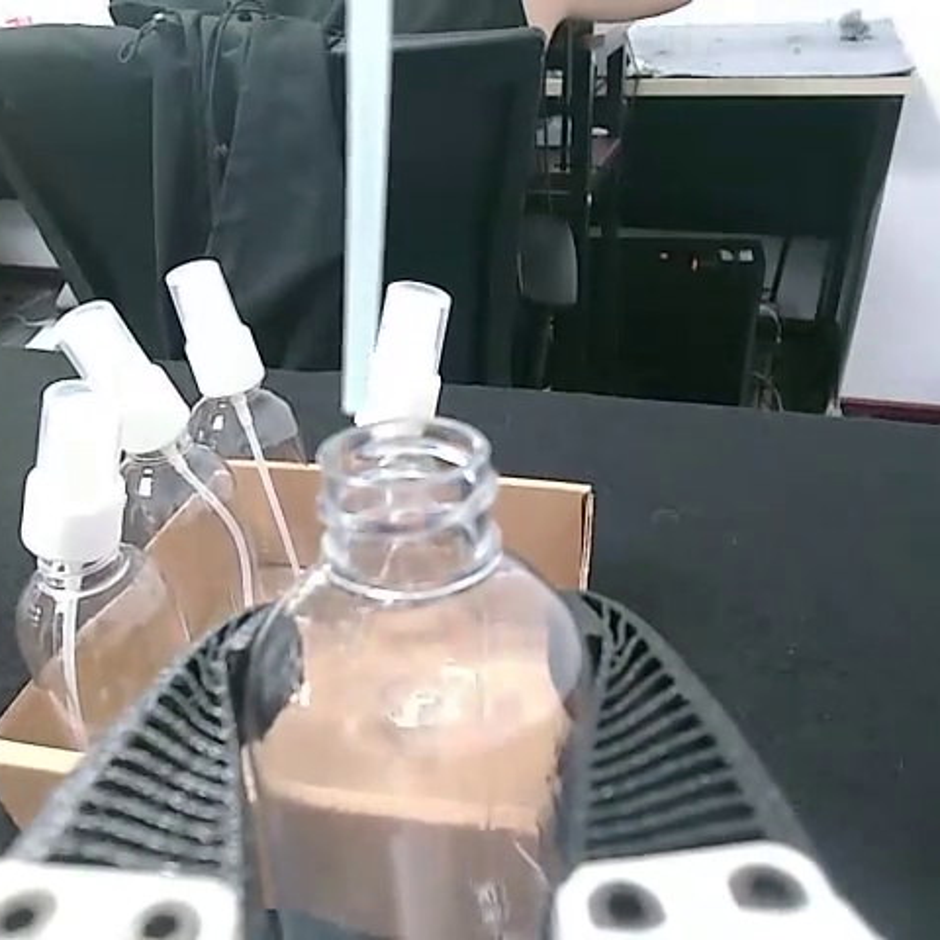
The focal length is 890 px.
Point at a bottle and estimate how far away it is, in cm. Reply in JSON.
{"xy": [418, 768], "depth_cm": 10.1}
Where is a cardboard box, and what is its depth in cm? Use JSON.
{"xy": [30, 754], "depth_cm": 23.5}
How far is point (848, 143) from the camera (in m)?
1.643
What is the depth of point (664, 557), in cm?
35.3
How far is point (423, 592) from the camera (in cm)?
10.3
